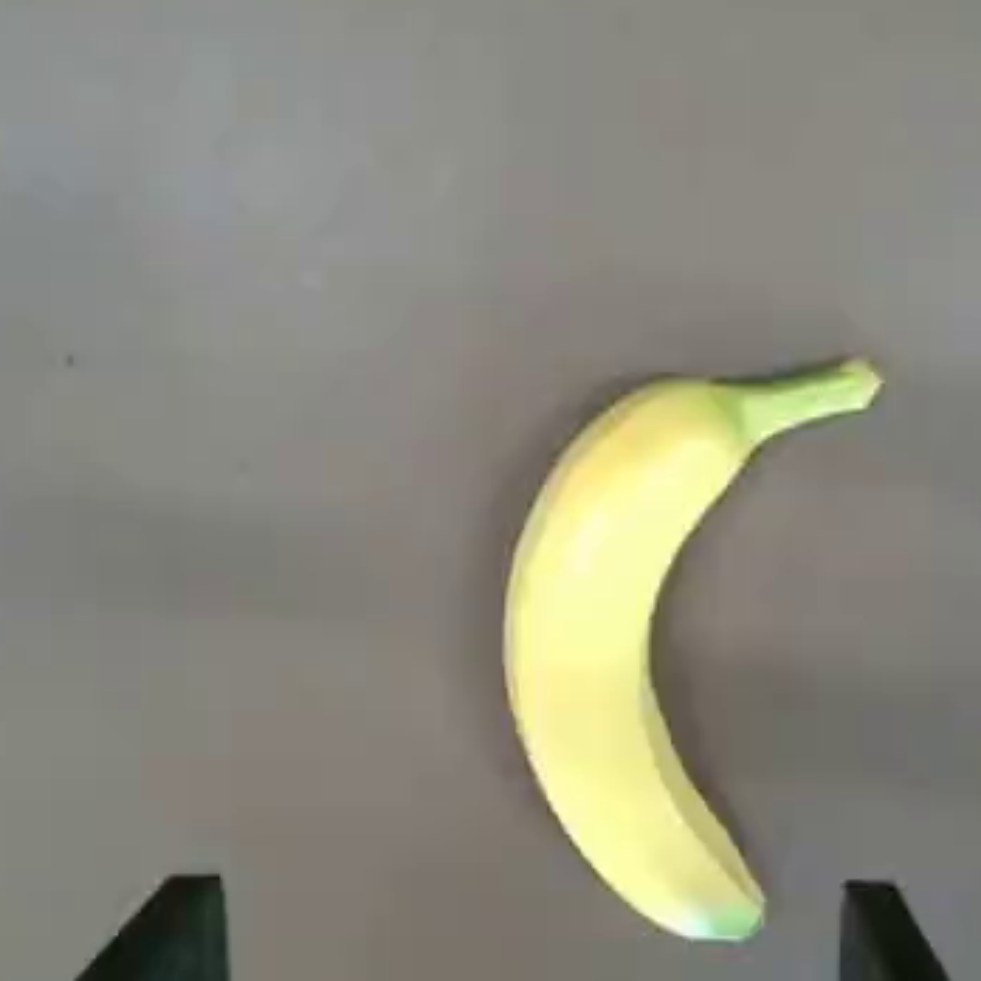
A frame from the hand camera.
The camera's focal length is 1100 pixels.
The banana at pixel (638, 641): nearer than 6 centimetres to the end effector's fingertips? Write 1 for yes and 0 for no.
0

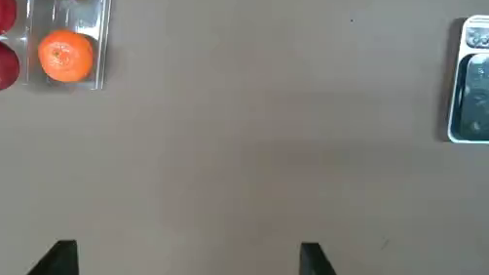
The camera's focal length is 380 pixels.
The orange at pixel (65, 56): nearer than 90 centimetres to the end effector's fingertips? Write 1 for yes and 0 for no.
1

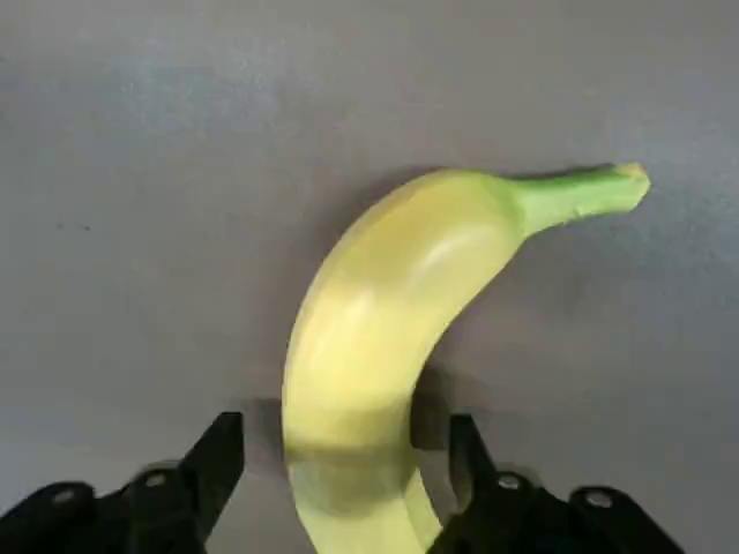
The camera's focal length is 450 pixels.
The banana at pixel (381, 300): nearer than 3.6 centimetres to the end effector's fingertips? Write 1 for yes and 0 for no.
0

